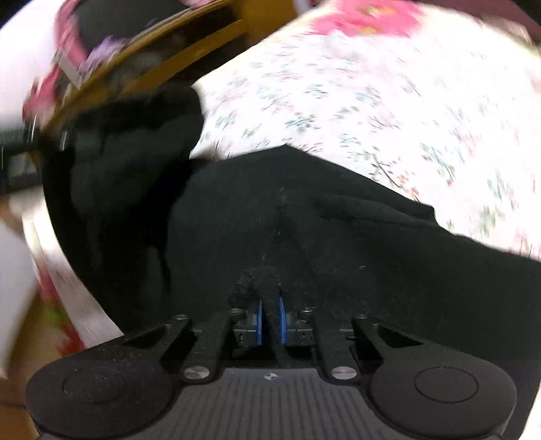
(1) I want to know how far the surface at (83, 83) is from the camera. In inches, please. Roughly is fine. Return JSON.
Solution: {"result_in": 21}
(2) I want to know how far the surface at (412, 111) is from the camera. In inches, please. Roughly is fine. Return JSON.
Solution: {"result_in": 10}
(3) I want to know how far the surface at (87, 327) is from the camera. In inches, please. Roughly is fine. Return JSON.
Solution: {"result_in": 9}
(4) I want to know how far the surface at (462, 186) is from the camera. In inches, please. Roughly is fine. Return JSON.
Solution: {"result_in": 7}
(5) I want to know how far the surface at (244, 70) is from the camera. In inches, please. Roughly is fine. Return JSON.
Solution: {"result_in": 17}
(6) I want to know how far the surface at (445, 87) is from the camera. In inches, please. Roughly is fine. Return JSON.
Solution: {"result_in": 10}
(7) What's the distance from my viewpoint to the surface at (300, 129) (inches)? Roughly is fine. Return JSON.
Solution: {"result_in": 12}
